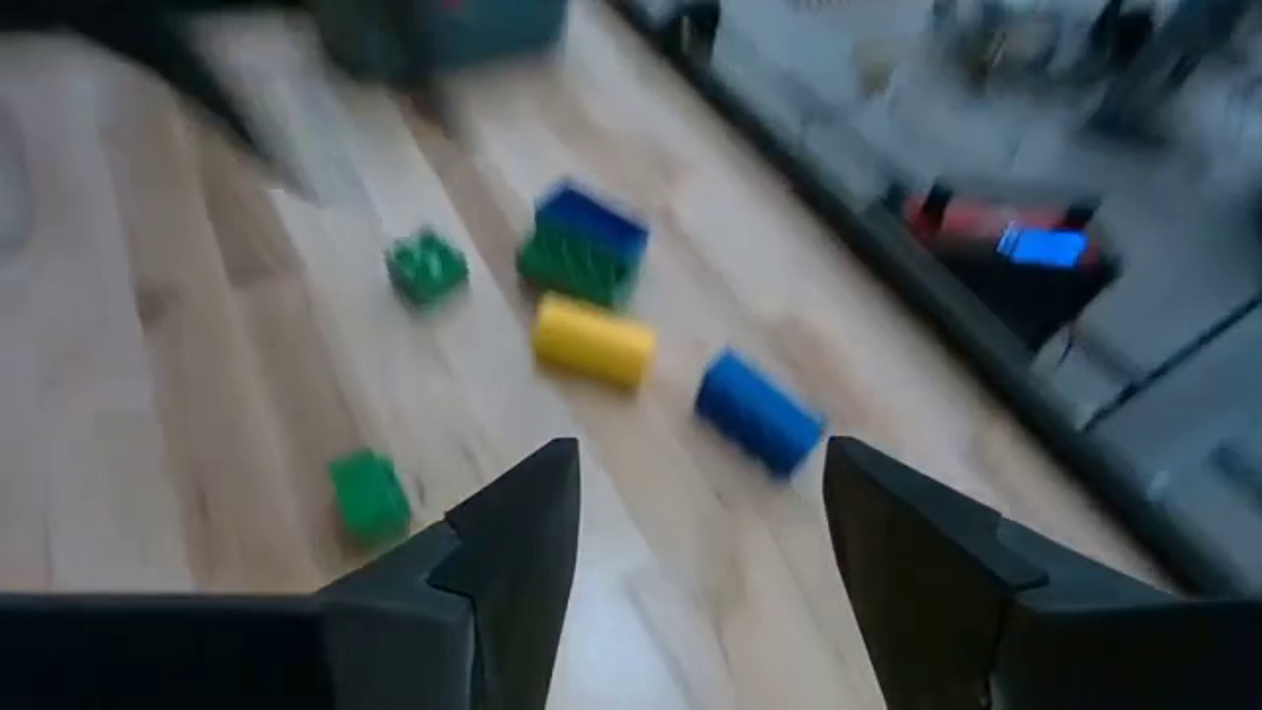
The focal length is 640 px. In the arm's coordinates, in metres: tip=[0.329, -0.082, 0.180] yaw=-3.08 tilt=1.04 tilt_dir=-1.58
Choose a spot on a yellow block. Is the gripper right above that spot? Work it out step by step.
Yellow block: at (590, 340)
Where the gripper would land: (608, 696)
Gap right in the image ≈ -0.018 m
Gap up in the image ≈ 0.158 m
Image right, in the arm's axes = (cos(yaw), sin(yaw)) = (cos(-3.08), sin(-3.08)) = (-0.998, -0.062)
Image up, in the arm's axes = (-sin(yaw), cos(yaw)) = (0.062, -0.998)
Move = gap right × image right + gap up × image up = -0.018 × (-0.998, -0.062) + 0.158 × (0.062, -0.998) = (0.028, -0.157) m
Target = tip + move = (0.329, -0.082) + (0.028, -0.157) = (0.357, -0.239) m
Distance to move = √(0.028² + (-0.157)²) = 0.159 m
Lined up (within 0.02 m)? 0.159 ≥ 0.02, so no
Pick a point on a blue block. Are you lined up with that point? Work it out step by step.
Blue block: at (756, 411)
Where the gripper would land: (608, 696)
Gap right in the image ≈ 0.065 m
Gap up in the image ≈ 0.121 m
Image right, in the arm's axes = (cos(yaw), sin(yaw)) = (cos(-3.08), sin(-3.08)) = (-0.998, -0.062)
Image up, in the arm's axes = (-sin(yaw), cos(yaw)) = (0.062, -0.998)
Move = gap right × image right + gap up × image up = 0.065 × (-0.998, -0.062) + 0.121 × (0.062, -0.998) = (-0.057, -0.125) m
Target = tip + move = (0.329, -0.082) + (-0.057, -0.125) = (0.272, -0.207) m
Distance to move = √((-0.057)² + (-0.125)²) = 0.137 m
Lined up (within 0.02 m)? 0.137 ≥ 0.02, so no
